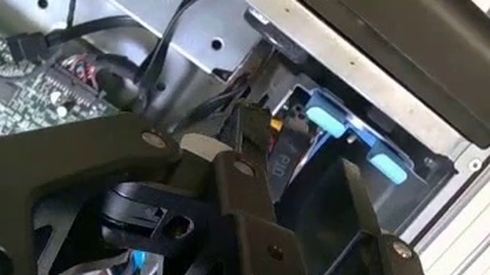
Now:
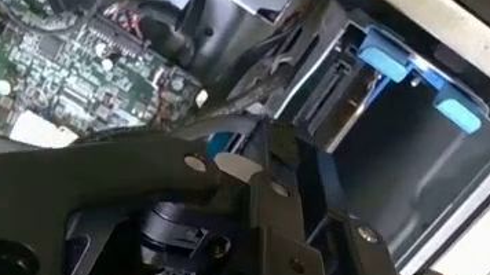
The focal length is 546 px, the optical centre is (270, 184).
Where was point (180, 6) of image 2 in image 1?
[137, 61]
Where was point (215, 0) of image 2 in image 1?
[171, 60]
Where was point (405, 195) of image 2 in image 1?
hidden
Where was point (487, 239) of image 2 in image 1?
out of view
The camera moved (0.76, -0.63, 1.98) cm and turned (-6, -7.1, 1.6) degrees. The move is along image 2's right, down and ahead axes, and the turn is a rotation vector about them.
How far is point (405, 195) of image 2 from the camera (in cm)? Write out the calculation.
Same point in image 1: hidden, so can't triangulate
Depth by eye ≈ 23.4 cm
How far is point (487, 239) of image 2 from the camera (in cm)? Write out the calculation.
Same point in image 1: out of view, so can't triangulate
Depth by eye ≈ 39.0 cm
